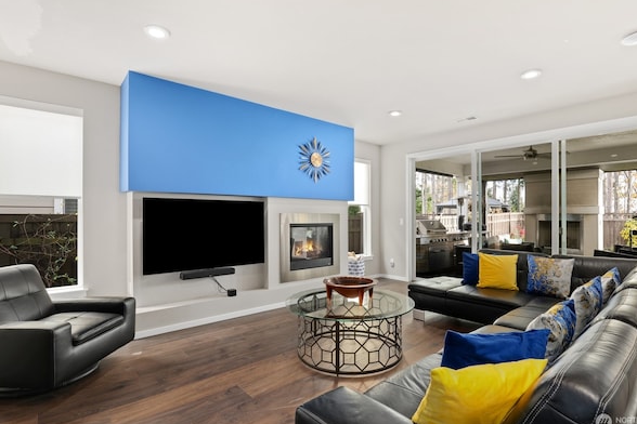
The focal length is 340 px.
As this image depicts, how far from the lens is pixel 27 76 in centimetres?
334

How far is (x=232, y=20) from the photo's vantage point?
2.52m

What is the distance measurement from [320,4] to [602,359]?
244 centimetres

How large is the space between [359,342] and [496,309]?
4.54 feet

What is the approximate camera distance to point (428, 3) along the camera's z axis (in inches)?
89.7

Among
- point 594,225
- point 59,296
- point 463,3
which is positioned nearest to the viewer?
point 463,3

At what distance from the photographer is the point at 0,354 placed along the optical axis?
90.6 inches

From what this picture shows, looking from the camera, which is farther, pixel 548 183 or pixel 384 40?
pixel 548 183

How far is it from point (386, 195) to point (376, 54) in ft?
12.8

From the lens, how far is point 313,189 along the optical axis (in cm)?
501

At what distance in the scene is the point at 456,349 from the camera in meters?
1.25

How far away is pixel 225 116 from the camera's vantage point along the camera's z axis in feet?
13.5

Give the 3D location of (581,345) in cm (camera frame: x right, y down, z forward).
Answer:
(90, 46, 112)

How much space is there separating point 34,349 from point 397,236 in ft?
17.7

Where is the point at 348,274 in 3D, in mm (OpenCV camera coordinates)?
(498, 1030, 5586)

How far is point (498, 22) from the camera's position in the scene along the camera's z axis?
2.46 metres

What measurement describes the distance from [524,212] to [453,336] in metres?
4.44

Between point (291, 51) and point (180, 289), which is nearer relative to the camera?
point (291, 51)

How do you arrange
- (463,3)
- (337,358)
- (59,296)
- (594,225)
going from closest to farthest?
(463,3) < (337,358) < (59,296) < (594,225)

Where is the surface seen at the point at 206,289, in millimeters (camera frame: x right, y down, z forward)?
(-1363, 943, 4169)

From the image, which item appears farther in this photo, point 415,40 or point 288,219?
point 288,219

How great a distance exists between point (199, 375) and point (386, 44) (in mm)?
3097

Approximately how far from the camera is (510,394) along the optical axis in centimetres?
102
